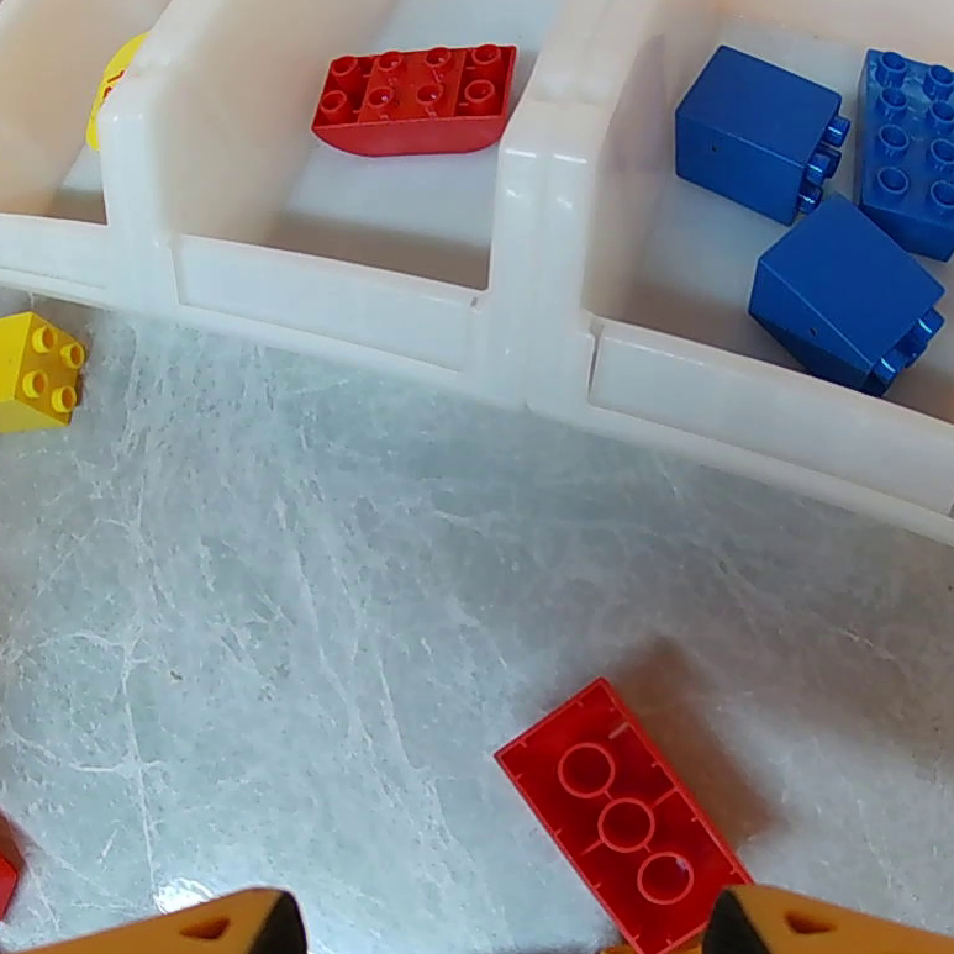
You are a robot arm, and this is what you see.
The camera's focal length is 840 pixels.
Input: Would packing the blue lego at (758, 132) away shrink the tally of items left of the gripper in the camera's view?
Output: no
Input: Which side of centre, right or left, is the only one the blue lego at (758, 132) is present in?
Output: right
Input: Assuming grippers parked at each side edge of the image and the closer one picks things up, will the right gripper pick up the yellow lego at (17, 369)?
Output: no
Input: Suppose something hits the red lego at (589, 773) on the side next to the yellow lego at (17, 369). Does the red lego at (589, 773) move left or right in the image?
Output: right
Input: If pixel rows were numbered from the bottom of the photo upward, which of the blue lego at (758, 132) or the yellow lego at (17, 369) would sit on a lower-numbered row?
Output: the yellow lego
